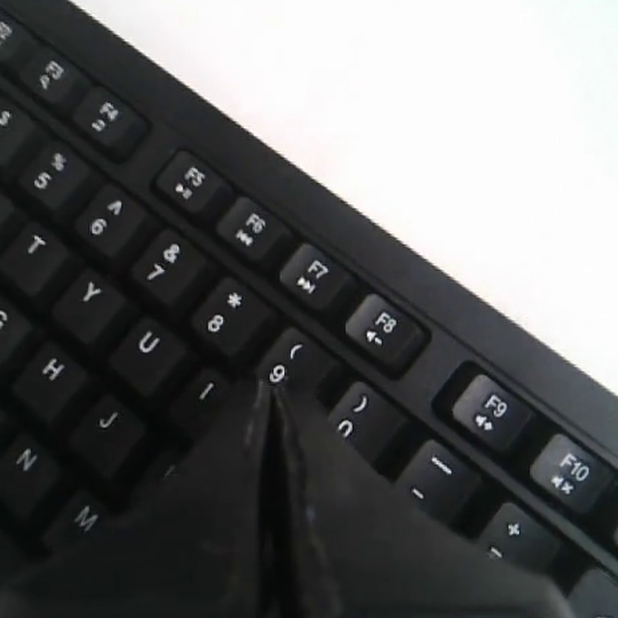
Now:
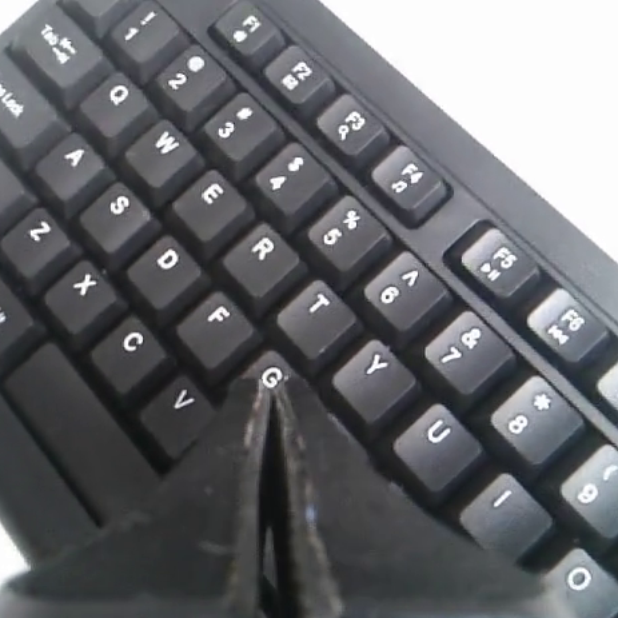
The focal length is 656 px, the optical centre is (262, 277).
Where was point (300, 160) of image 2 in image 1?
[11, 116]
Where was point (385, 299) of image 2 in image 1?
[94, 231]
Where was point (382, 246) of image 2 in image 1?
[90, 183]
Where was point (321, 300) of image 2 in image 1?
[37, 241]
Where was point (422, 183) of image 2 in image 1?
[120, 121]
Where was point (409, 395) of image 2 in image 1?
[120, 314]
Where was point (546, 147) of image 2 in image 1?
[262, 82]
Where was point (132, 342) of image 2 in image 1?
out of view
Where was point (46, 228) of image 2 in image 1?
out of view
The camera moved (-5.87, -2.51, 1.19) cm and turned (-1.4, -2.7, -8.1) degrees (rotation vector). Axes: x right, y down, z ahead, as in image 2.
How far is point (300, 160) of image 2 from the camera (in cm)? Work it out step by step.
Match in image 1: (11, 116)
Lens distortion: small
With the camera's turn undone = (11, 116) rotated by (1.4, 2.7, 8.1) degrees = (70, 70)
Parallax in x = 70 - 300 = -230 px
Pixels from centre = 70 - 262 = -192 px
Depth = (focal length * move right - pixels from centre * move ahead) / parallax = (656 * (-5.87) - (-192) * 1.19) / (-230) = (-3850.72 - (-228.48)) / (-230) = -3622.24 / (-230) = 15.7 cm
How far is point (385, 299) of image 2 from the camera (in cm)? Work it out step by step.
Match in image 1: (94, 231)
Lens distortion: small
With the camera's turn undone = (94, 231) rotated by (1.4, 2.7, 8.1) degrees = (135, 195)
Parallax in x = 135 - 385 = -250 px
Pixels from centre = 135 - 262 = -127 px
Depth = (focal length * move right - pixels from centre * move ahead) / parallax = (656 * (-5.87) - (-127) * 1.19) / (-250) = (-3850.72 - (-151.13)) / (-250) = -3699.59 / (-250) = 14.8 cm
